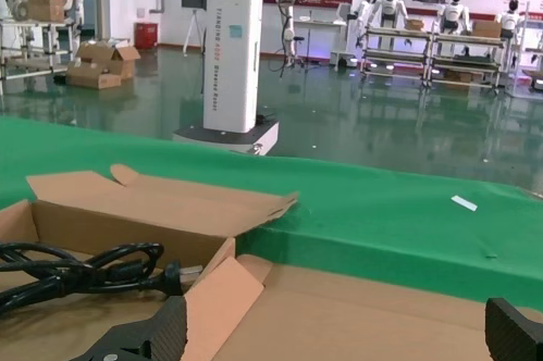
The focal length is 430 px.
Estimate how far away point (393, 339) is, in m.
0.373
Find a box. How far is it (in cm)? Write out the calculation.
Location: (483, 29)
Endpoints: (473, 27), (501, 30)
Apparent size = sqrt((501 - 473)**2 + (30 - 27)**2) = 28 px
True size ~ 35.5 cm
Distance = focal length * true size / apparent size = 430 * 35.5 / 28 = 545.2 cm
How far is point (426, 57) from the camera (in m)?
5.816
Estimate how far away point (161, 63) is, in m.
6.165
